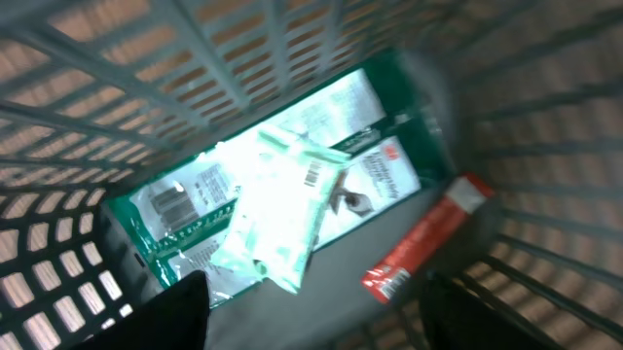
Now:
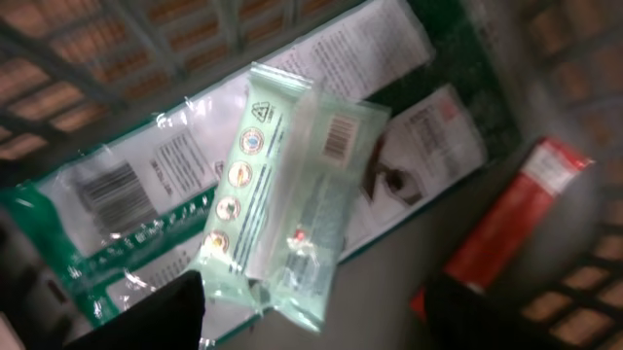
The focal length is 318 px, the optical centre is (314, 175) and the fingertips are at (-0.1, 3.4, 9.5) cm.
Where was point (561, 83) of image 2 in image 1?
[476, 136]
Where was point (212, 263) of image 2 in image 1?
[232, 249]
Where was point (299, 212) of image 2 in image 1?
[286, 220]
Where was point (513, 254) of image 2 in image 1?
[434, 251]
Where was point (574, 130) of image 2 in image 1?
[483, 170]
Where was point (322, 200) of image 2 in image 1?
[301, 213]
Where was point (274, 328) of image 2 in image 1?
[270, 290]
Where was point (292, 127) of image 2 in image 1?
[284, 166]
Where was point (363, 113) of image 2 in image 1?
[331, 156]
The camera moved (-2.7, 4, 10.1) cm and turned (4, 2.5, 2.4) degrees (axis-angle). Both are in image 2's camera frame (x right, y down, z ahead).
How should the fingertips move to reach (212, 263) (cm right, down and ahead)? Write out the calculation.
Same point in image 1: (232, 249)
Lens distortion: small, but the shift is too small to rely on once the turn is undone
Depth by eye ≈ 16.9 cm
Right of the camera = (x - centre x) * depth / focal length = (212 - 314) * 16.9 / 318 = -5.4 cm
Down from the camera = (y - centre y) * depth / focal length = (263 - 175) * 16.9 / 318 = 4.7 cm
From the fingertips = (right, down, depth) - fingertips = (-5.4, 4.7, 16.9) - (-0.1, 3.4, 9.5) = (-5.3, 1.3, 7.4) cm
Between the fingers? no
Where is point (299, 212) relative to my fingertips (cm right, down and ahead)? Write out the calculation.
Same point in image 1: (286, 220)
Lens distortion: small
Corrected for the turn = (286, 220) rotated by (-4, -2.5, -2.4) degrees = (274, 245)
Parallax in y = 245 - 212 = 33 px
Pixels from centre = 245 - 175 = 70 px
Depth = (focal length * move down - pixels from centre * move ahead) / parallax = (318 * 4 - 70 * 10.1) / 33 = (1272 - 707) / 33 = 565 / 33 = 17.1 cm
Right of the camera = (x - centre x) * depth / focal length = (299 - 314) * 17.1 / 318 = -0.8 cm
Down from the camera = (y - centre y) * depth / focal length = (212 - 175) * 17.1 / 318 = 2.0 cm
From the fingertips = (right, down, depth) - fingertips = (-0.8, 2.0, 17.1) - (-0.1, 3.4, 9.5) = (-0.7, -1.4, 7.6) cm
Between the fingers? no
